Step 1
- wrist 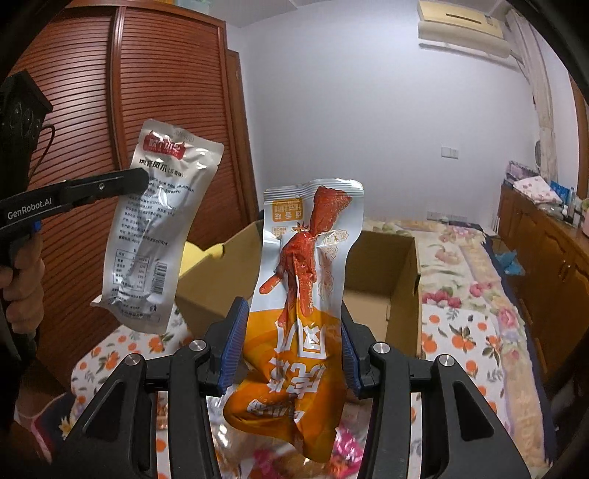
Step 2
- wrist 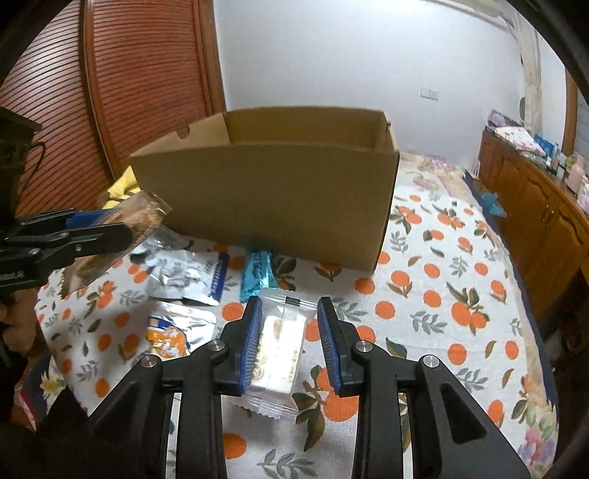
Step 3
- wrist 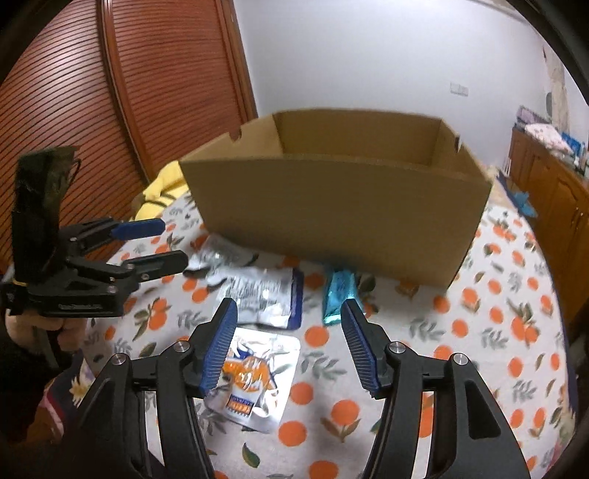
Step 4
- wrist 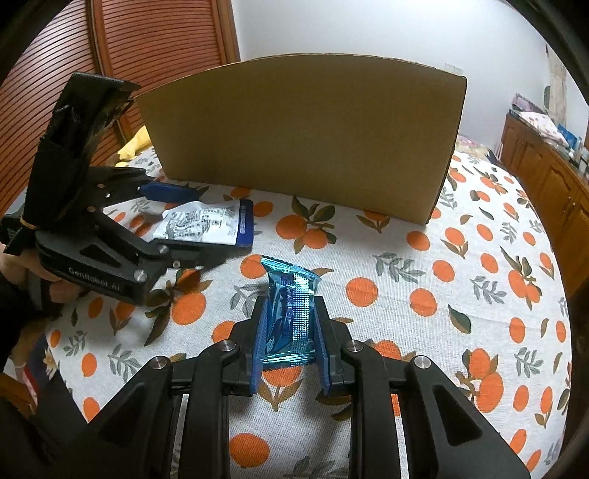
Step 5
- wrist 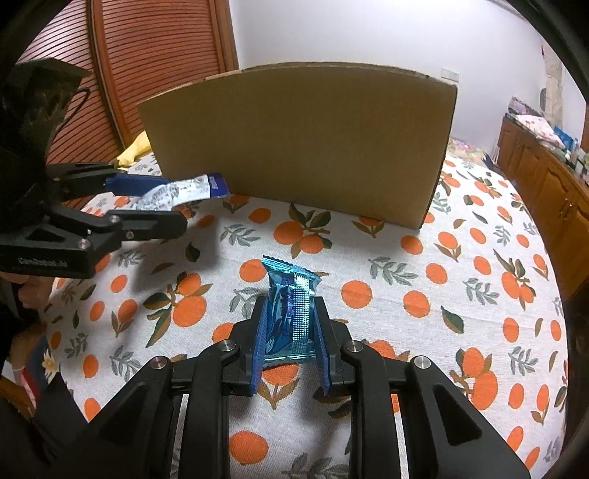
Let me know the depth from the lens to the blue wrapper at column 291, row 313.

From the lens, the blue wrapper at column 291, row 313 is about 0.109 meters away.

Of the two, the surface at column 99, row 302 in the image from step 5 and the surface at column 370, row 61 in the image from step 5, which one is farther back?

Ranking the surface at column 99, row 302 in the image from step 5 and the surface at column 370, row 61 in the image from step 5 by depth, the farther comes out as the surface at column 370, row 61 in the image from step 5.

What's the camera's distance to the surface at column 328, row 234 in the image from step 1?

The depth of the surface at column 328, row 234 in the image from step 1 is 0.134 meters.

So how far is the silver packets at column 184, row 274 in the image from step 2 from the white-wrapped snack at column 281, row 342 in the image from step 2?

The estimated distance from the white-wrapped snack at column 281, row 342 in the image from step 2 to the silver packets at column 184, row 274 in the image from step 2 is 0.147 meters.

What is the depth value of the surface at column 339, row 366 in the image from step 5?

Measured from the camera, the surface at column 339, row 366 in the image from step 5 is 0.071 meters away.

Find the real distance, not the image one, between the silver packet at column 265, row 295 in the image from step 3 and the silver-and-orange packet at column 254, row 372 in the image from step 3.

The actual distance between the silver packet at column 265, row 295 in the image from step 3 and the silver-and-orange packet at column 254, row 372 in the image from step 3 is close to 0.074 meters.

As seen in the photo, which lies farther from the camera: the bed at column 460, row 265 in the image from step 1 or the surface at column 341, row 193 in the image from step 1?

Depth comparison of the bed at column 460, row 265 in the image from step 1 and the surface at column 341, row 193 in the image from step 1: the farther is the bed at column 460, row 265 in the image from step 1.

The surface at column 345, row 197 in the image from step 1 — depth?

The surface at column 345, row 197 in the image from step 1 is at a depth of 0.138 meters.

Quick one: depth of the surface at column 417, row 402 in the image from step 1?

Judging by eye, the surface at column 417, row 402 in the image from step 1 is 0.203 meters from the camera.

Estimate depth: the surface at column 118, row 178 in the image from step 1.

The distance between the lens and the surface at column 118, row 178 in the image from step 1 is 0.128 meters.

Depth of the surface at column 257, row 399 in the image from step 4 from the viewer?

The depth at the surface at column 257, row 399 in the image from step 4 is 0.097 meters.

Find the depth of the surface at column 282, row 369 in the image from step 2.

The distance between the lens and the surface at column 282, row 369 in the image from step 2 is 0.097 meters.

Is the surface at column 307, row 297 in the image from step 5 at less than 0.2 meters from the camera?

yes

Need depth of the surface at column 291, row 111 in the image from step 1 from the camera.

The z-distance from the camera to the surface at column 291, row 111 in the image from step 1 is 1.917 meters.

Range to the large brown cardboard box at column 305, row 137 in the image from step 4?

The range from the camera to the large brown cardboard box at column 305, row 137 in the image from step 4 is 0.153 meters.

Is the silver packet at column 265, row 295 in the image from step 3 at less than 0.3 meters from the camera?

yes

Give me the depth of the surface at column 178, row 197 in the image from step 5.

Relative to the camera, the surface at column 178, row 197 in the image from step 5 sits at a depth of 0.137 meters.

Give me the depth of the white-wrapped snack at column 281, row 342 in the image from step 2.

The white-wrapped snack at column 281, row 342 in the image from step 2 sits 0.107 meters from the camera.

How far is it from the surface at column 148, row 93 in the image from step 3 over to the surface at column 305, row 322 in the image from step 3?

Between the surface at column 148, row 93 in the image from step 3 and the surface at column 305, row 322 in the image from step 3, the distance is 0.972 meters.

